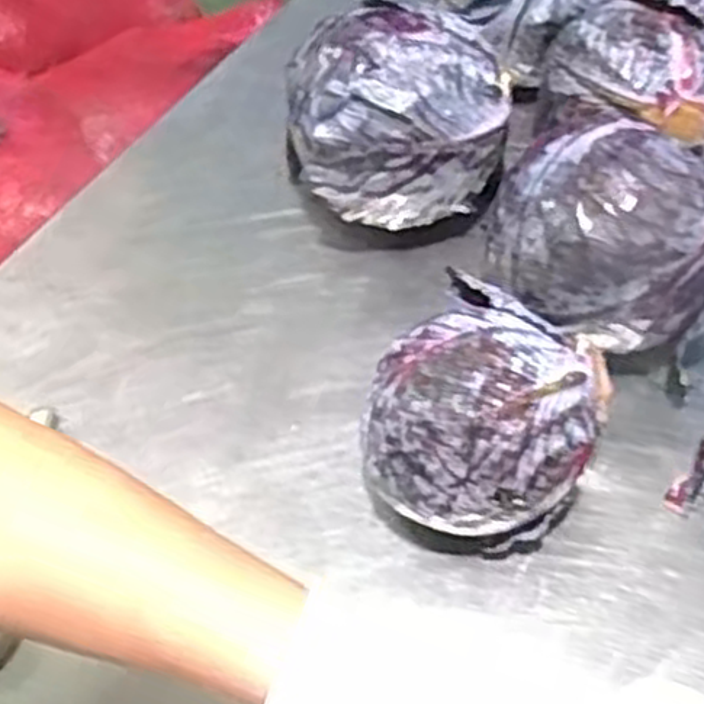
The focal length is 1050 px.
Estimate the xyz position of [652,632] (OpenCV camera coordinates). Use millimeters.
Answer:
(153, 141, 550)

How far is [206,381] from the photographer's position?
2.208ft

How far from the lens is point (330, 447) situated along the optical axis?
62.9 centimetres

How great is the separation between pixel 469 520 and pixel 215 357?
0.22m

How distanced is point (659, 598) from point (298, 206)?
367mm

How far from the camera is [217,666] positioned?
1.226 ft

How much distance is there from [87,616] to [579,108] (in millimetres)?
464

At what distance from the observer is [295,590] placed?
383 mm

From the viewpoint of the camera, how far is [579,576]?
573 millimetres

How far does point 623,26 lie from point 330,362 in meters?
0.29

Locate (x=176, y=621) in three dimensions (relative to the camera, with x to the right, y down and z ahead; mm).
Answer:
(-60, 92, 376)

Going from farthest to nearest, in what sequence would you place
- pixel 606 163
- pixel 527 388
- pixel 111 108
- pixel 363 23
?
pixel 111 108
pixel 363 23
pixel 606 163
pixel 527 388

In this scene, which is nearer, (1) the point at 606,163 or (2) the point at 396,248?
(1) the point at 606,163

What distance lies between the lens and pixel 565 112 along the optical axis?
691 mm

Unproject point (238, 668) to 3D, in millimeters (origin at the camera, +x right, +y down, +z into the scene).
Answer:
(-38, 107, 373)

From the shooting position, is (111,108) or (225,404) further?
(111,108)

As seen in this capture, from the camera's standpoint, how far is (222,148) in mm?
812

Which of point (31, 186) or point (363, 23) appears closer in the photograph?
point (363, 23)

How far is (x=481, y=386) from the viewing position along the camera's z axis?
52.3 centimetres

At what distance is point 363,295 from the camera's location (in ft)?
2.32

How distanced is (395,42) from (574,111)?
13.4 cm

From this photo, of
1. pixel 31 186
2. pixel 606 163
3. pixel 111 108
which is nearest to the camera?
pixel 606 163

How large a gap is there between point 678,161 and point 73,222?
442mm
